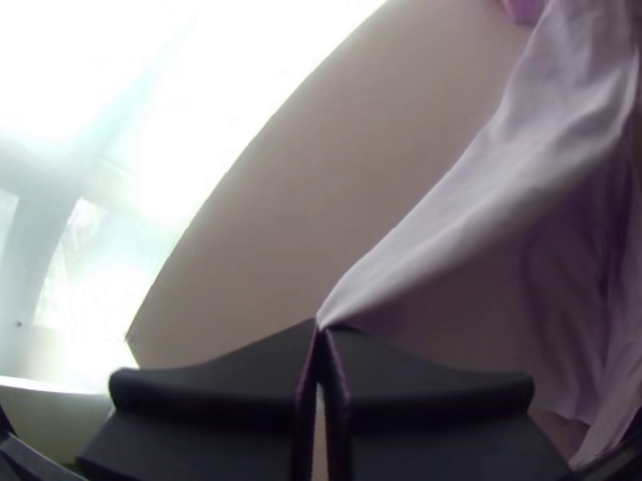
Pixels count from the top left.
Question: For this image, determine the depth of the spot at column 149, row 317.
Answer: Around 18.0 in.

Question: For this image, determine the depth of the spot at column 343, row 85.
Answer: Around 16.9 in.

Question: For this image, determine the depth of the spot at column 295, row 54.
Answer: Around 21.1 in.

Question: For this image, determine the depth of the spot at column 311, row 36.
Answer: Around 20.7 in.

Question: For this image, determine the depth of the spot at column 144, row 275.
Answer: Around 24.0 in.

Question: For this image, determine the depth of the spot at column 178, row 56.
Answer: Around 17.4 in.

